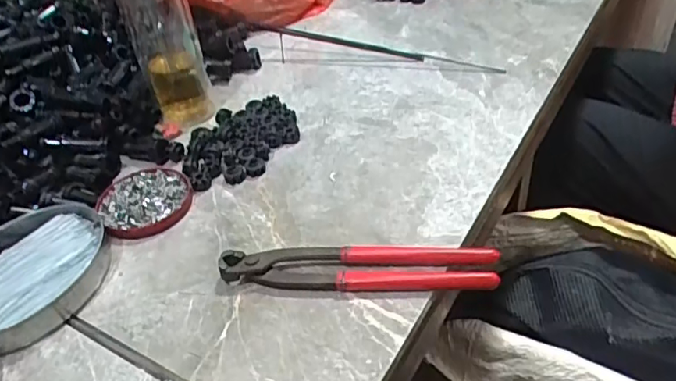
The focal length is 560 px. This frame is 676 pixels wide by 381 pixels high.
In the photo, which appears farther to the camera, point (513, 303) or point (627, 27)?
point (627, 27)

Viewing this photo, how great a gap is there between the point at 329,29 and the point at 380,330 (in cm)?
48.6

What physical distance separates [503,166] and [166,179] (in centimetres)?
30.5

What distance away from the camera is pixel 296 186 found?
0.508m

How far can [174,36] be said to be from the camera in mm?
568

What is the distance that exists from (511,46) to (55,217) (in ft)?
1.638

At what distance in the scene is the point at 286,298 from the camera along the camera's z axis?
0.409m

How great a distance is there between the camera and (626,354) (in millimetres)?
537

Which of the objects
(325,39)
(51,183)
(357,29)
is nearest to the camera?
(51,183)

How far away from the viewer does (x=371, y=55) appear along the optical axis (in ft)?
2.143

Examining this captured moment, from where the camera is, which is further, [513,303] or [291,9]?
[291,9]

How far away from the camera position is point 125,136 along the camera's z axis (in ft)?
1.813

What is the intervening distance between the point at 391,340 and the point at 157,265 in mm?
199

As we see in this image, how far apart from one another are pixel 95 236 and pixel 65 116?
18.5 cm

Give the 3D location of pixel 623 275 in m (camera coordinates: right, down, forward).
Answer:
(0.304, 0.091, 0.595)

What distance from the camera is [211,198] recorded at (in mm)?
501

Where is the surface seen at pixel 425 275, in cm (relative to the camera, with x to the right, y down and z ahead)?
(6.2, 6.0, 39.5)

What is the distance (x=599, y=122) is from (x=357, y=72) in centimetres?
33.1

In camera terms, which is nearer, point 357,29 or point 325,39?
point 325,39

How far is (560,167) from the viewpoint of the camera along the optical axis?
2.486 ft

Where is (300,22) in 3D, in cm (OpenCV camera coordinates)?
(-5.1, -22.7, 75.4)

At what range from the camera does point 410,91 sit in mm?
590

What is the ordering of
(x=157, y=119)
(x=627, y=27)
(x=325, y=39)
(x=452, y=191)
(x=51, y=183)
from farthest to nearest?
(x=627, y=27), (x=325, y=39), (x=157, y=119), (x=51, y=183), (x=452, y=191)
